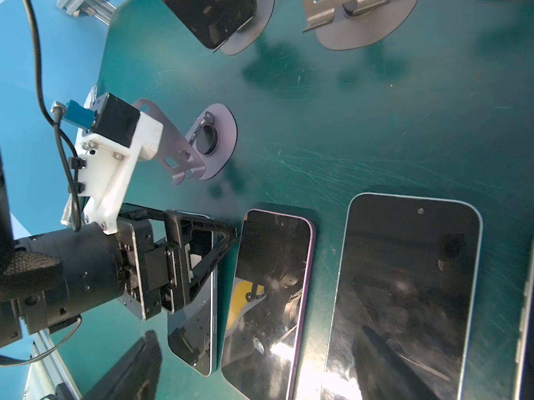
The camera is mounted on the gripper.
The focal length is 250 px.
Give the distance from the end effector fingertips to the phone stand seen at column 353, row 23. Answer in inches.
9.2 in.
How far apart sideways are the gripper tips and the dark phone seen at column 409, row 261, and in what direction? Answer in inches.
Right by 3.9 in.
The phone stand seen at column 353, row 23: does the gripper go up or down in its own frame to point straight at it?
Up.
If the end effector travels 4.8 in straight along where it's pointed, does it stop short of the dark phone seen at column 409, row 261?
No.
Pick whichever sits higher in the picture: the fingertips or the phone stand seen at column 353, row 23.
The phone stand seen at column 353, row 23.
